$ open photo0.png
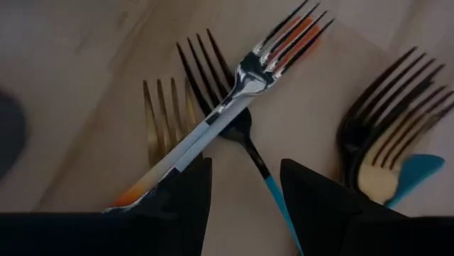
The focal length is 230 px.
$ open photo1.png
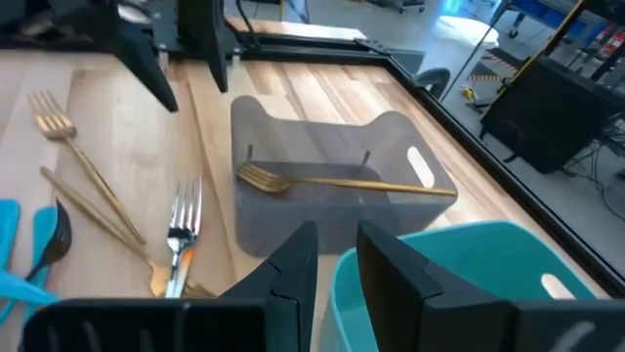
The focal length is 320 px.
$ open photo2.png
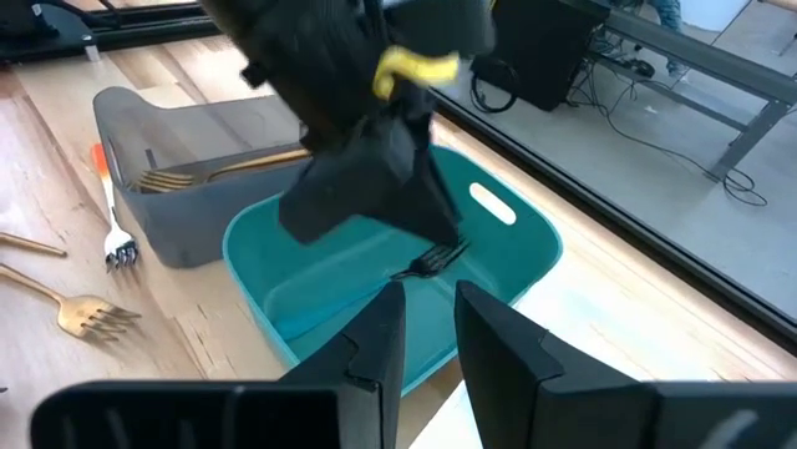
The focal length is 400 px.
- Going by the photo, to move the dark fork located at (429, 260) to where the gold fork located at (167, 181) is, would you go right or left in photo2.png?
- Left
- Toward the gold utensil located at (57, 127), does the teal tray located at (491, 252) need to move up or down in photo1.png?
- Up
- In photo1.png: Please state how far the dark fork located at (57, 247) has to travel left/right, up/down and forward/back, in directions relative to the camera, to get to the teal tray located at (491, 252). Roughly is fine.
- Right 358 mm, then down 15 mm, then forward 47 mm
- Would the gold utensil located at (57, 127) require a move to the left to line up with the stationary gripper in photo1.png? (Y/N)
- N
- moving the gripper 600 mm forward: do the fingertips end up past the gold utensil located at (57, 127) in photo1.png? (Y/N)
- Y
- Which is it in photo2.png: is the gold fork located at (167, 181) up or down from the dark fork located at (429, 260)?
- Up
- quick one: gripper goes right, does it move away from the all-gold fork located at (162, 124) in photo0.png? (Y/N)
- Y
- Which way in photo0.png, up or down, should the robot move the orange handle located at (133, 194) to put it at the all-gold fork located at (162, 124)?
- Up
